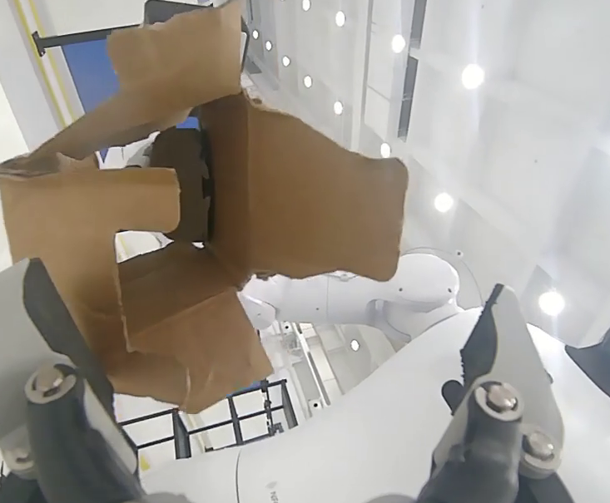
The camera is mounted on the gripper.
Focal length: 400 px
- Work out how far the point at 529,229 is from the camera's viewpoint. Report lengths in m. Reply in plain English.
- The range from the camera to the point at 529,229 is 4.48 meters.
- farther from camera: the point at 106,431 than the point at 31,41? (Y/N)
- N
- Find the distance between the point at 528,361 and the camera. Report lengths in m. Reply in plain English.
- The camera is separated from the point at 528,361 by 0.10 meters.
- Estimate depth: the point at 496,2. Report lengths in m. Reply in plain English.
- The point at 496,2 lies at roughly 4.13 meters from the camera.
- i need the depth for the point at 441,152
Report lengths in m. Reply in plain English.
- The camera depth at the point at 441,152 is 5.25 meters.
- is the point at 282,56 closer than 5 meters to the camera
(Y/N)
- N
